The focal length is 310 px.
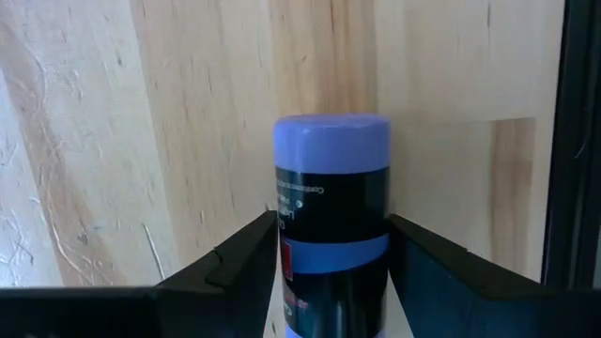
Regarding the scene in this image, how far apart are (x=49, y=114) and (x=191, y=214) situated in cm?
5.9

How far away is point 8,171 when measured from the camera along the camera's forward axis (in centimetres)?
10.7

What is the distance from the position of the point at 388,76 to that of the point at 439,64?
0.018 m

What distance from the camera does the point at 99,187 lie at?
4.29 inches

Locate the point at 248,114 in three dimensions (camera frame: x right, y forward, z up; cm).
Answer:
(-1.9, 10.5, 2.0)

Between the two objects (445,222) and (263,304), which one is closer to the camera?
(263,304)

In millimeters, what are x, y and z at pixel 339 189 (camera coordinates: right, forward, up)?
(10, 80, -5)

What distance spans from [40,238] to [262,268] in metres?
0.093

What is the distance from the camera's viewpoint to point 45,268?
0.115 meters

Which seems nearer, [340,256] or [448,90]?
[340,256]

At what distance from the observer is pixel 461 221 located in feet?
0.377

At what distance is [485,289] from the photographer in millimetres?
57

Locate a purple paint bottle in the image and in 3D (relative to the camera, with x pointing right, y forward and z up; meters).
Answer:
(331, 188), at (0.007, 0.080, -0.004)

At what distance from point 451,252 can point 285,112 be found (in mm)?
66

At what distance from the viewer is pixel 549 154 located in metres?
0.110

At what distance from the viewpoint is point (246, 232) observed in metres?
0.087

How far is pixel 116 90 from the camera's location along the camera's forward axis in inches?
4.02
